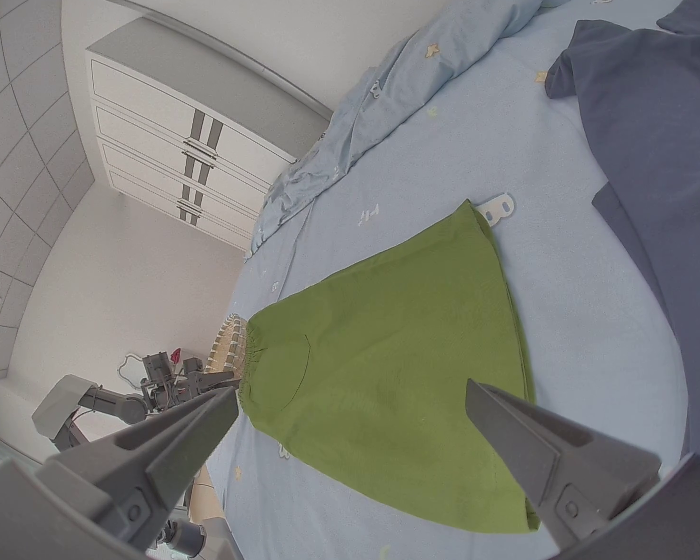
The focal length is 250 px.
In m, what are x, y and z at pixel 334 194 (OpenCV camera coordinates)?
(-0.039, -0.220, 0.615)

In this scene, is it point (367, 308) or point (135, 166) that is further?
point (135, 166)

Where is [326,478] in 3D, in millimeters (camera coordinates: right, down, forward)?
(-26, 238, 250)

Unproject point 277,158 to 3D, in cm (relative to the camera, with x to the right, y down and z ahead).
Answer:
(-42.8, -71.3, 132.8)

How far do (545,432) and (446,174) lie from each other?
31.5cm

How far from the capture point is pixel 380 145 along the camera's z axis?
1.662 ft

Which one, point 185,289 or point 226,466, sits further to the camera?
point 185,289

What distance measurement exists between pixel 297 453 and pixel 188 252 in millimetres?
2865

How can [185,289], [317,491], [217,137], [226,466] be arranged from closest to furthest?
[317,491], [226,466], [217,137], [185,289]

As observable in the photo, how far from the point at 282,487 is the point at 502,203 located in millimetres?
470

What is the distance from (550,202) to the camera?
0.566 ft

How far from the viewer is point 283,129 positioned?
129.3cm

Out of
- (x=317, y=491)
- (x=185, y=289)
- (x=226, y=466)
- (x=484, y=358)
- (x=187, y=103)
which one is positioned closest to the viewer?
(x=484, y=358)

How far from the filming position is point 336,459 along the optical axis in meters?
0.22

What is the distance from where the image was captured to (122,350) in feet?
7.61

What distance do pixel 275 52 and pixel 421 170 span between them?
1.54 meters

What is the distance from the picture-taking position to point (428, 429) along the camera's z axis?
0.17 metres

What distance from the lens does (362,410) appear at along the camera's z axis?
0.22 metres

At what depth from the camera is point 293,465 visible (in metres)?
0.31

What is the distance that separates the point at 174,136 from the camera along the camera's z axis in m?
1.20

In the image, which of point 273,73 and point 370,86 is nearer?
point 370,86

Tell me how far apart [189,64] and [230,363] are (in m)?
1.65

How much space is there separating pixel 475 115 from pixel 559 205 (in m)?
0.21
